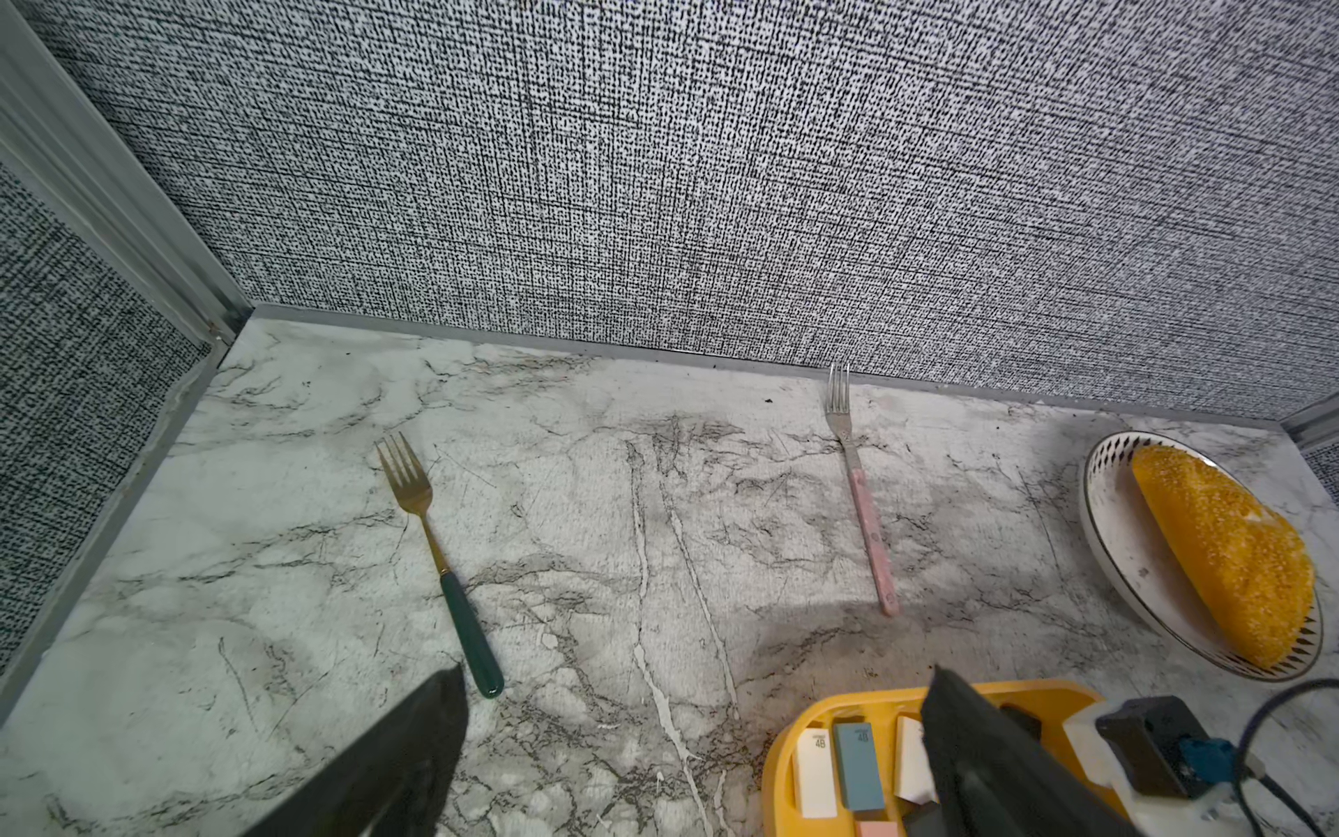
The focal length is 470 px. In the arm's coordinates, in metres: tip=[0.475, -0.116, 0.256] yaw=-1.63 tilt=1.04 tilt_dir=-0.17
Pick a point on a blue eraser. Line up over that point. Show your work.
Blue eraser: pixel (858, 762)
Going straight down, the gripper lands at: (615, 724)
Gap right in the image ≈ 0.149 m
Gap up in the image ≈ -0.020 m
Image right, in the arm's axes = (cos(yaw), sin(yaw)) = (cos(-1.63), sin(-1.63)) = (-0.059, -0.998)
Image up, in the arm's axes = (-sin(yaw), cos(yaw)) = (0.998, -0.059)
Move = gap right × image right + gap up × image up = 0.149 × (-0.059, -0.998) + (-0.020) × (0.998, -0.059) = (-0.029, -0.148) m
Target = tip + move = (0.475, -0.116) + (-0.029, -0.148) = (0.446, -0.264) m
Distance to move = √((-0.029)² + (-0.148)²) = 0.151 m
Lined up already (within 0.02 m)? 0.151 ≥ 0.02, so no
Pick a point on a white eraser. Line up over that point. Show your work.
White eraser: pixel (816, 782)
Going straight down, the gripper lands at: (615, 724)
Gap right in the image ≈ 0.123 m
Gap up in the image ≈ -0.030 m
Image right, in the arm's axes = (cos(yaw), sin(yaw)) = (cos(-1.63), sin(-1.63)) = (-0.059, -0.998)
Image up, in the arm's axes = (-sin(yaw), cos(yaw)) = (0.998, -0.059)
Move = gap right × image right + gap up × image up = 0.123 × (-0.059, -0.998) + (-0.030) × (0.998, -0.059) = (-0.037, -0.121) m
Target = tip + move = (0.475, -0.116) + (-0.037, -0.121) = (0.438, -0.237) m
Distance to move = √((-0.037)² + (-0.121)²) = 0.127 m
Lined up already (within 0.02 m)? 0.127 ≥ 0.02, so no
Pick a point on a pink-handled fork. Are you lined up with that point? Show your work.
Pink-handled fork: pixel (839, 376)
Going straight down, the gripper lands at: (615, 724)
Gap right in the image ≈ 0.198 m
Gap up in the image ≈ 0.274 m
Image right, in the arm's axes = (cos(yaw), sin(yaw)) = (cos(-1.63), sin(-1.63)) = (-0.059, -0.998)
Image up, in the arm's axes = (-sin(yaw), cos(yaw)) = (0.998, -0.059)
Move = gap right × image right + gap up × image up = 0.198 × (-0.059, -0.998) + 0.274 × (0.998, -0.059) = (0.262, -0.214) m
Target = tip + move = (0.475, -0.116) + (0.262, -0.214) = (0.737, -0.330) m
Distance to move = √(0.262² + (-0.214)²) = 0.338 m
Lined up (within 0.02 m)? 0.338 ≥ 0.02, so no
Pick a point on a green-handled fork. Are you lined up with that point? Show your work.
Green-handled fork: pixel (402, 466)
Going straight down, the gripper lands at: (615, 724)
Gap right in the image ≈ -0.170 m
Gap up in the image ≈ 0.155 m
Image right, in the arm's axes = (cos(yaw), sin(yaw)) = (cos(-1.63), sin(-1.63)) = (-0.059, -0.998)
Image up, in the arm's axes = (-sin(yaw), cos(yaw)) = (0.998, -0.059)
Move = gap right × image right + gap up × image up = -0.170 × (-0.059, -0.998) + 0.155 × (0.998, -0.059) = (0.165, 0.161) m
Target = tip + move = (0.475, -0.116) + (0.165, 0.161) = (0.640, 0.045) m
Distance to move = √(0.165² + 0.161²) = 0.231 m
Lined up (within 0.02 m)? 0.231 ≥ 0.02, so no
